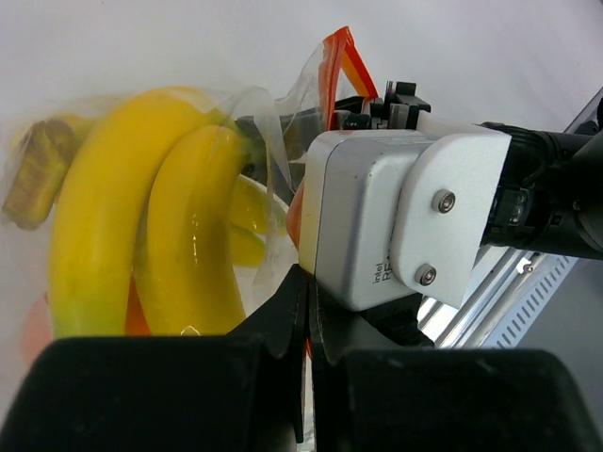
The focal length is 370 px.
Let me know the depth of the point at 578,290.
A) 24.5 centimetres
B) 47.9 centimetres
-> B
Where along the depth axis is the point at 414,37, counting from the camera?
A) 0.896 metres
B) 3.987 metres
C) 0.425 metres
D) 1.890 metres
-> C
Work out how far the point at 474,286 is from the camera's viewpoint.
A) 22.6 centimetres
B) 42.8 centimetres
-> B
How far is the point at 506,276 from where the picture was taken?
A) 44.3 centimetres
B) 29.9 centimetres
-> A
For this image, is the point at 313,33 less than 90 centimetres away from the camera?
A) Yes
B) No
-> A
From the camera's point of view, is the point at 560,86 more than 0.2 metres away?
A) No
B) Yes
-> B
